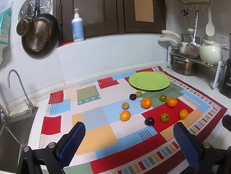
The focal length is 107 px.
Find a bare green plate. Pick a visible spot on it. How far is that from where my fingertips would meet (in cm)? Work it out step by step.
Where the fingertips would meet: pixel (129, 120), depth ≈ 13.1 cm
Bare green plate: pixel (149, 80), depth ≈ 58.1 cm
Ahead = object depth - fingertip depth = 58.1 - 13.1 = 45.0 cm
Right of the fingertips ≈ 11.0 cm
Down from the fingertips ≈ -9.7 cm
Total distance = sqrt(ahead^2 + right^2 + down^2) = sqrt(45.0^2 + 11.0^2 + (-9.7)^2) = 47.3 cm
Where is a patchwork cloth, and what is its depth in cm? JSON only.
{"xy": [102, 136], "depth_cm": 29.3}
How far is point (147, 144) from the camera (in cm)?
26.4
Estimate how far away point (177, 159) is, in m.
0.21
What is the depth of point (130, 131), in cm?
30.7
